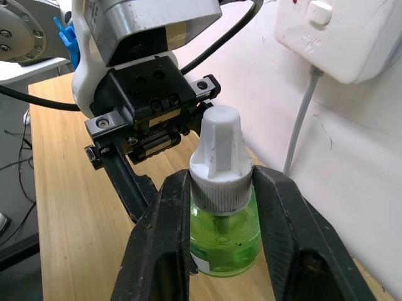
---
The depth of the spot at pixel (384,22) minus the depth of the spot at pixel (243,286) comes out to -9.9 cm.
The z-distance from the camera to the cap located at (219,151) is 8.8 cm.
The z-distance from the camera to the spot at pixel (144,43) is 10.7 cm.
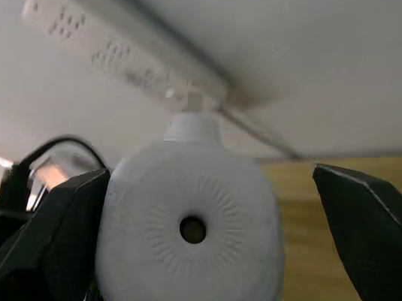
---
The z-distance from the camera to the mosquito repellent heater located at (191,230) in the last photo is 8.3 cm.
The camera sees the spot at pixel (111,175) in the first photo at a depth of 12.5 cm.
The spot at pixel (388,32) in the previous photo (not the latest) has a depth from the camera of 13.7 cm.
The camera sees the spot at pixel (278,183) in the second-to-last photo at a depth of 7.7 cm.
